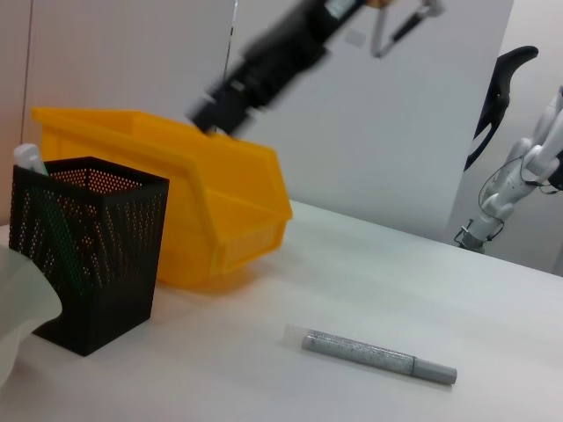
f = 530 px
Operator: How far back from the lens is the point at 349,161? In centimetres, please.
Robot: 84.5 cm
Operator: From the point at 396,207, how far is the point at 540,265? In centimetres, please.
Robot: 184.7 cm
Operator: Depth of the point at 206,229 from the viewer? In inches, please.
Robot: 16.9 in
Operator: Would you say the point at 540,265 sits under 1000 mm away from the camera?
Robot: No
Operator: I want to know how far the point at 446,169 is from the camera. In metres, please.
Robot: 0.808 m
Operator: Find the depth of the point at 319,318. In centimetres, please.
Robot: 46.8 cm
